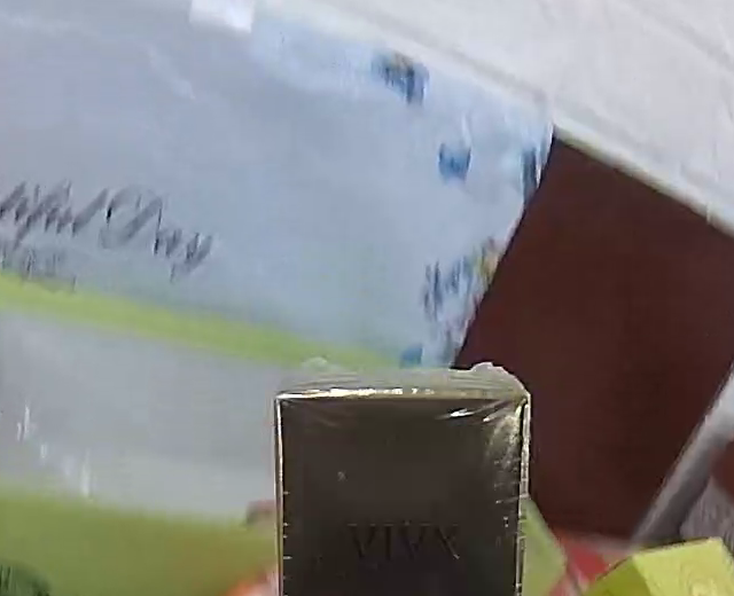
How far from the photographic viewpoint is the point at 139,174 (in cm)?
39.1

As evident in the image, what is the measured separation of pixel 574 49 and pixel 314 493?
0.40m

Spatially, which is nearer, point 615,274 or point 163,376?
point 163,376

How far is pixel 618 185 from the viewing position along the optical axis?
1.534 ft

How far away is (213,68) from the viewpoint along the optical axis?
15.01 inches

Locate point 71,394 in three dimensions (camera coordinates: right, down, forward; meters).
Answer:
(-0.151, 0.045, 0.418)

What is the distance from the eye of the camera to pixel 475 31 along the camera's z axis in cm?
43.1

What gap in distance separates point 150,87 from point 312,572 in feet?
1.02

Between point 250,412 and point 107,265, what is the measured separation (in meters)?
0.11

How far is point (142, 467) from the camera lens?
1.443 ft

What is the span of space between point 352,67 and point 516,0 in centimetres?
10.0

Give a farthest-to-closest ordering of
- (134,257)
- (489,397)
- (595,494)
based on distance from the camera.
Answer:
(595,494) > (134,257) > (489,397)

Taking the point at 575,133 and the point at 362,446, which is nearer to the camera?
the point at 362,446

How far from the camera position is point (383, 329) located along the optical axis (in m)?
0.46

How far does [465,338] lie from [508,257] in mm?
53

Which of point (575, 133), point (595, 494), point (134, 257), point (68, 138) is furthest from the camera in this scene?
point (595, 494)

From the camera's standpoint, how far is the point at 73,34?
35.5cm

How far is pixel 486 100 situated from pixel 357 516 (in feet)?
1.16

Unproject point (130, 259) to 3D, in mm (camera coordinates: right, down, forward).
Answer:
(-115, -22, 407)

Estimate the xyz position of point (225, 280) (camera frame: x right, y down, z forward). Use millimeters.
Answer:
(-71, -10, 425)

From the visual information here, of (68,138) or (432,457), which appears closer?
(432,457)

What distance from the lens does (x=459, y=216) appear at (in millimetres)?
448

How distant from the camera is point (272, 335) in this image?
43.8cm
